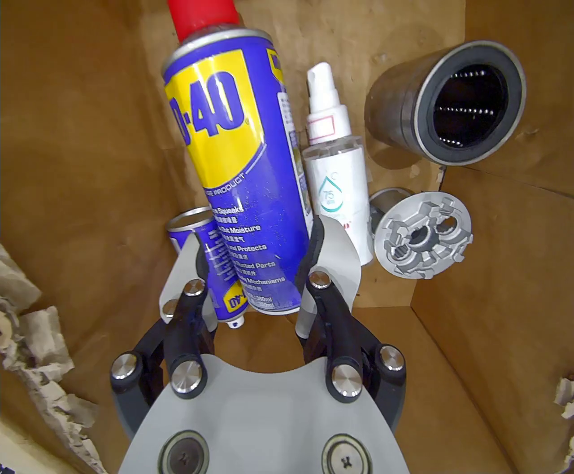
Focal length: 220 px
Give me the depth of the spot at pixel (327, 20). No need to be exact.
12 centimetres
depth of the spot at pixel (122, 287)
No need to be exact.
12 centimetres
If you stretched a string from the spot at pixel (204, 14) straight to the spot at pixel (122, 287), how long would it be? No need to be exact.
15 centimetres
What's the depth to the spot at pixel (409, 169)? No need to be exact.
16 centimetres
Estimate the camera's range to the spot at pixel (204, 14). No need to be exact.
10 centimetres
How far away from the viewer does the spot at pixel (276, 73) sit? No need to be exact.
10 centimetres
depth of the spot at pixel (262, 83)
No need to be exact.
10 centimetres
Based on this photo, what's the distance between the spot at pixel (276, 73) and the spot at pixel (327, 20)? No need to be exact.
7 centimetres
